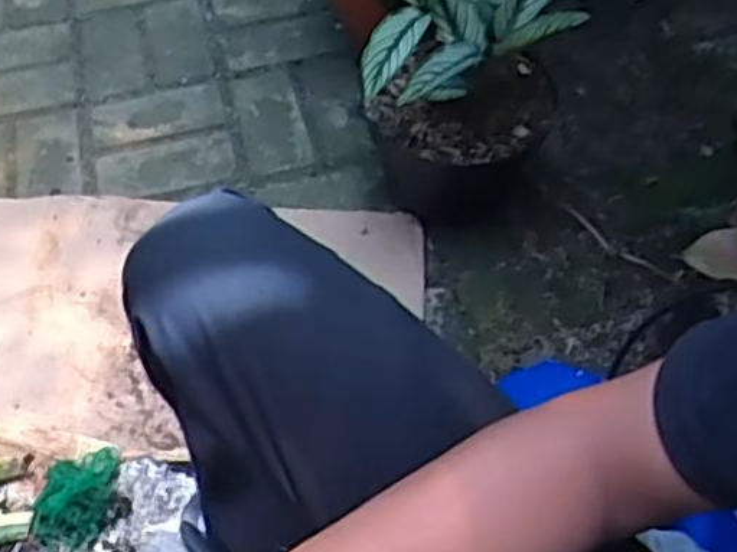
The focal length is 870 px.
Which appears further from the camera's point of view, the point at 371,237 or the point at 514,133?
the point at 371,237

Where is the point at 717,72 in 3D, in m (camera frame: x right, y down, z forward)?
(0.483, -0.283, 1.248)

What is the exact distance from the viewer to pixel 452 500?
0.42 m

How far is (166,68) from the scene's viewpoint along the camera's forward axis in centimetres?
126.0

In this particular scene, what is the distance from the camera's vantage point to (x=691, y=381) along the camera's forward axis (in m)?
0.41

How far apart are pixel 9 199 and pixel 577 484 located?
92.0 centimetres

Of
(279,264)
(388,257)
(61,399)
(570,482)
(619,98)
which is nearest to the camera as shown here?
(570,482)

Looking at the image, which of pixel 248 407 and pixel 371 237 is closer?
pixel 248 407

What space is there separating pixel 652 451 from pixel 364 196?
0.72 m

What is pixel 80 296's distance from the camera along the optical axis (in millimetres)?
1023

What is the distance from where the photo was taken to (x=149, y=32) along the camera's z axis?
1320 mm

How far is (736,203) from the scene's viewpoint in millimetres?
1068

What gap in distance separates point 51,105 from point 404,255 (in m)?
0.57

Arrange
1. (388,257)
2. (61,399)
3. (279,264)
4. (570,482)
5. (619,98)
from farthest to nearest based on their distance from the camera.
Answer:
(619,98), (388,257), (61,399), (279,264), (570,482)

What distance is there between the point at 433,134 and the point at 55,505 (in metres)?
0.55

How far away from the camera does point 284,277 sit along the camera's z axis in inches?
18.60

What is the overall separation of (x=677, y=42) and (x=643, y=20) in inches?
2.42

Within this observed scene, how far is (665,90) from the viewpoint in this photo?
1230 millimetres

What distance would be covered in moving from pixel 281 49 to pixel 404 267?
424mm

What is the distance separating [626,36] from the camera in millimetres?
1291

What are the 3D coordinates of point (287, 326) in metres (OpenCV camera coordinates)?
(-0.043, 0.027, 0.464)

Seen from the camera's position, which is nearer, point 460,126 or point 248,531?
point 248,531

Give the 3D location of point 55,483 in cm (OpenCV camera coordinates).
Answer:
(-30.9, 20.5, 85.0)
